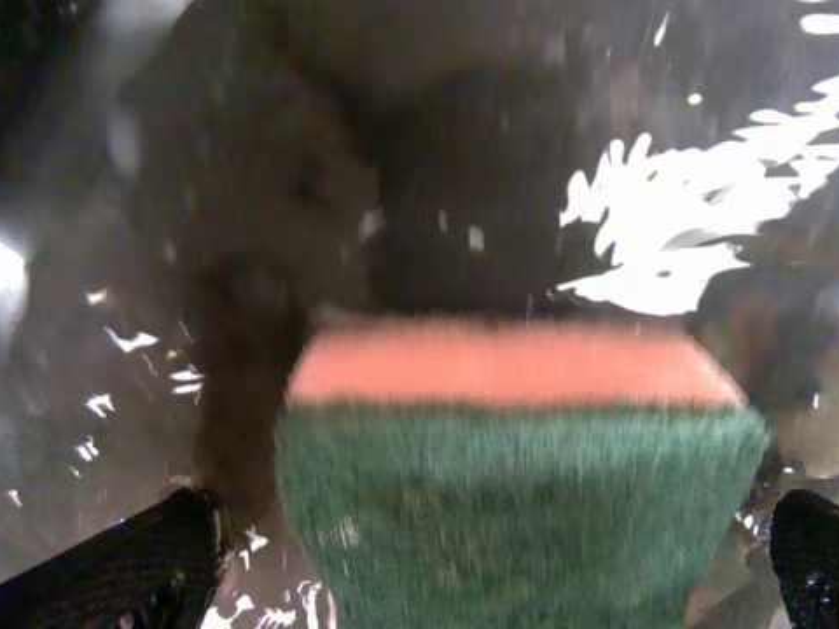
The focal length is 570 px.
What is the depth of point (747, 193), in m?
0.083
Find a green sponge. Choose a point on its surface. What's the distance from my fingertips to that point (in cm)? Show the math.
Where the fingertips would meet: at (493, 516), depth ≈ 9.5 cm
Green sponge: at (485, 518), depth ≈ 7.4 cm
Forward = object depth - fingertip depth = 7.4 - 9.5 = -2.1 cm
Right of the fingertips ≈ -0.1 cm
Down from the fingertips ≈ -0.7 cm
Distance = sqrt(forward^2 + right^2 + down^2) = sqrt((-2.1)^2 + (-0.1)^2 + (-0.7)^2) = 2.2 cm
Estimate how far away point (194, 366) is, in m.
0.087
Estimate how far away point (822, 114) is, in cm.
8.0
